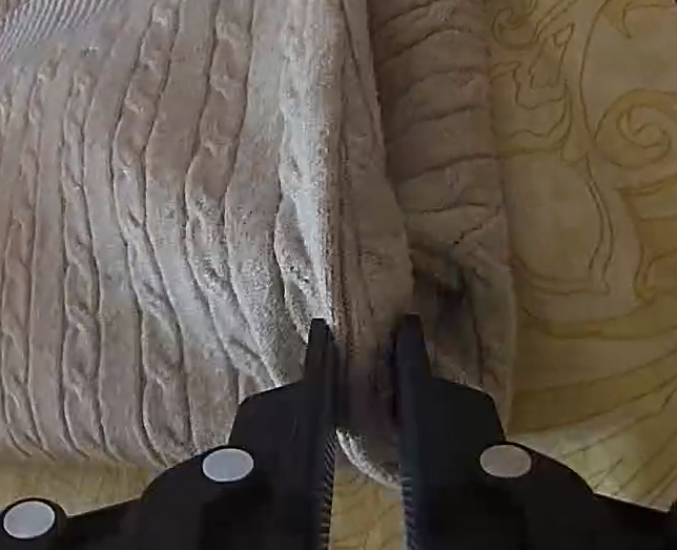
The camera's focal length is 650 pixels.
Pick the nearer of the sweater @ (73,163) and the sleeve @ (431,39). The sleeve sits closer.
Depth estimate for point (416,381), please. Around 10.3cm.
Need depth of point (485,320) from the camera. Maybe 13.2cm.
